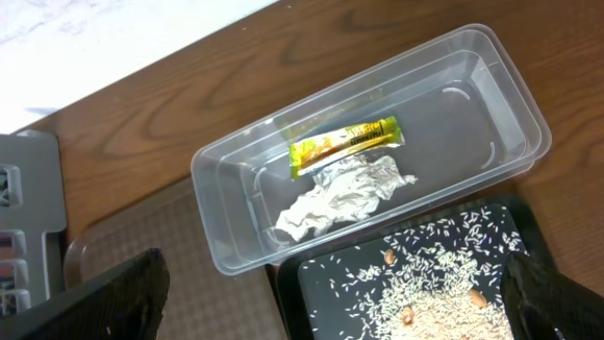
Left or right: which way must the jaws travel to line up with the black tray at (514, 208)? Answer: right
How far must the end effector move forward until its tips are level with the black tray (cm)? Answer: 22.9
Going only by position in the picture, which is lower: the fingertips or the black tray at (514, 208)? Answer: the fingertips
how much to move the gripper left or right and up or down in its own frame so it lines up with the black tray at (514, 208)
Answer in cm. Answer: right by 19.3; down by 12.5
